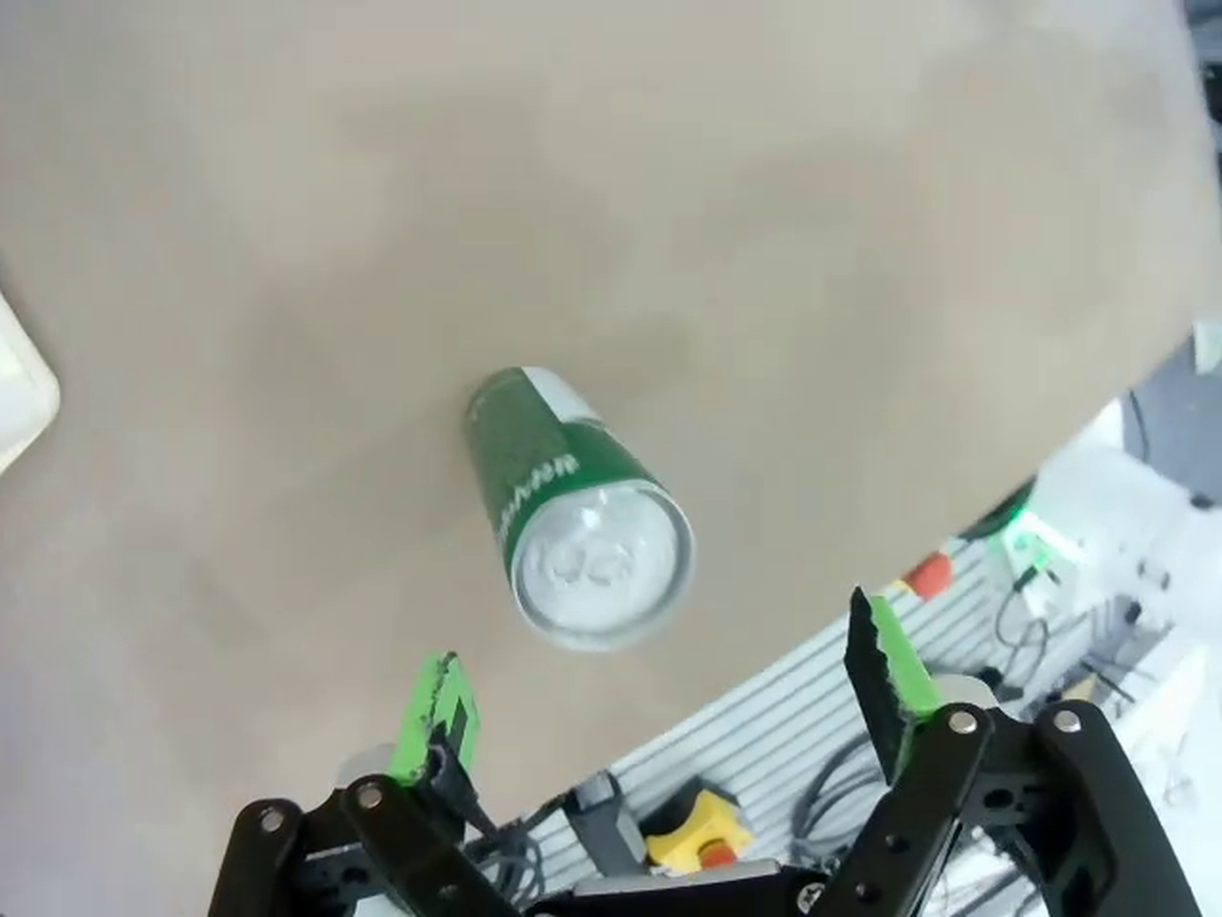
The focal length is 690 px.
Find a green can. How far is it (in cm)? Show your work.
Location: (596, 543)
Edges: (505, 564), (628, 452)
Span in pixels = sqrt((628 - 505)^2 + (564 - 452)^2) = 166 px
Physical span ≈ 4.7 cm
Depth = focal length * physical span / span in pixels = 690 * 4.7 / 166 = 19.5 cm
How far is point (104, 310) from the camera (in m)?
0.229
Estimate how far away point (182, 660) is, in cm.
29.1
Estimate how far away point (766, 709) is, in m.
0.613
